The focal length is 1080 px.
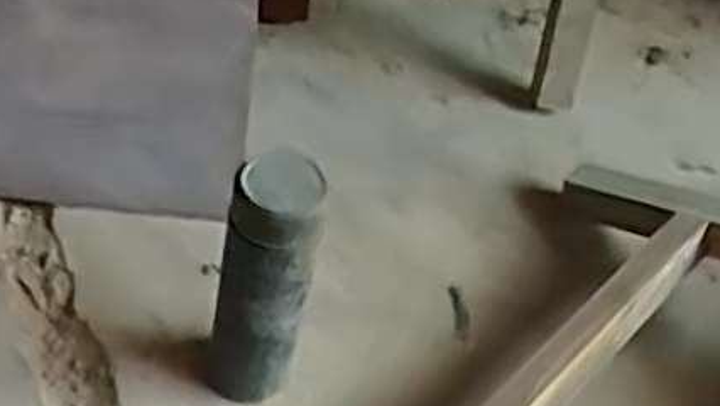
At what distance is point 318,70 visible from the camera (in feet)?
3.728

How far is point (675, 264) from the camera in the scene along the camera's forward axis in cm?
94.6

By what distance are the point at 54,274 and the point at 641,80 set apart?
31.72 inches

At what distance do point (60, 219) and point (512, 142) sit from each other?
0.542 metres

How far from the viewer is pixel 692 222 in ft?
3.265

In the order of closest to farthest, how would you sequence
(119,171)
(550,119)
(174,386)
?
(174,386)
(119,171)
(550,119)

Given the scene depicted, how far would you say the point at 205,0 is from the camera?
104.9 centimetres

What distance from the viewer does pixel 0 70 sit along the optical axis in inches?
40.18

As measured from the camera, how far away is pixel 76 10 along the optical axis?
1.050 metres

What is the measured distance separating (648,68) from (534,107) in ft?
0.706

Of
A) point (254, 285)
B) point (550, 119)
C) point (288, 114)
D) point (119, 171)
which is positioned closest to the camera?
point (254, 285)

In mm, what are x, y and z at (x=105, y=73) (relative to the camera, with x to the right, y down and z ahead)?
(-242, -123, 1023)

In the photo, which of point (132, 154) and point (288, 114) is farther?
point (288, 114)

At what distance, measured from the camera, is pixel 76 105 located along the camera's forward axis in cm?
102.0

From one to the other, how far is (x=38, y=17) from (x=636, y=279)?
0.604 metres

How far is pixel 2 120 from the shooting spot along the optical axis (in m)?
1.008

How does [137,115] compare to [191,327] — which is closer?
[191,327]

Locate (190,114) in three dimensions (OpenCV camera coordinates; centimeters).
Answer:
(-16.0, -8.3, 101.3)

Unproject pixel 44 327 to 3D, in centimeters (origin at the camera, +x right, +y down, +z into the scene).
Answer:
(-26.4, 10.4, 88.4)

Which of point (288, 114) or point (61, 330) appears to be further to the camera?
point (288, 114)

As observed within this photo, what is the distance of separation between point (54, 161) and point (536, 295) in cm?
46.6

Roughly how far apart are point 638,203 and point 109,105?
20.02 inches

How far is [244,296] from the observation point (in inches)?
30.70
